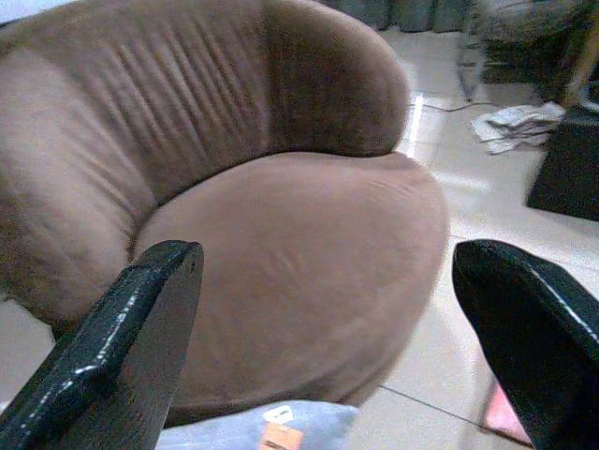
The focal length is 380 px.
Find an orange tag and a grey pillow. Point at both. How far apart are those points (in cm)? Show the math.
Orange tag: at (279, 436), depth ≈ 44.5 cm
Grey pillow: at (323, 422), depth ≈ 46.0 cm
Offset in the image plane ≈ 5.3 cm
Depth offset = 46.0 - 44.5 = 1.5 cm
Straight-line distance = sqrt(offset in the image plane^2 + depth offset^2) = sqrt(5.3^2 + 1.5^2) = 5.5 cm
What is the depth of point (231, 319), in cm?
54.1
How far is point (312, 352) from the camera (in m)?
0.522
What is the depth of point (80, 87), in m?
0.657
